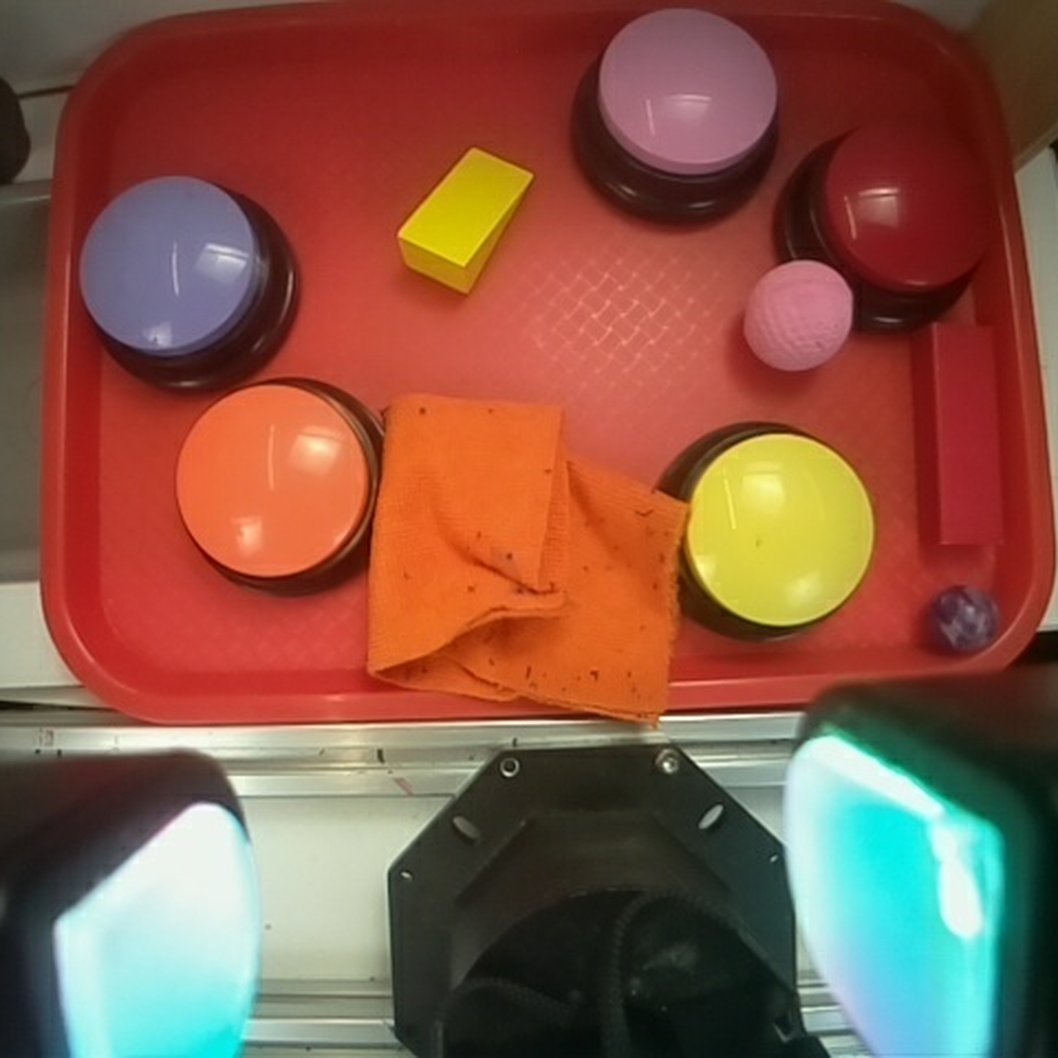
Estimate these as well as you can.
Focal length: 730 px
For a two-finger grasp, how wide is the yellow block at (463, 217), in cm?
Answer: about 3.3 cm
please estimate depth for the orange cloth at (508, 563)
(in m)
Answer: about 0.262 m
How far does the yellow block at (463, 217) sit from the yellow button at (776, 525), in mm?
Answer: about 170 mm
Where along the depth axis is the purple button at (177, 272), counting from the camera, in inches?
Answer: about 10.6 in
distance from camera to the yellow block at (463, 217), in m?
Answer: about 0.285 m
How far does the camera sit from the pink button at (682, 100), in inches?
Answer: about 10.7 in
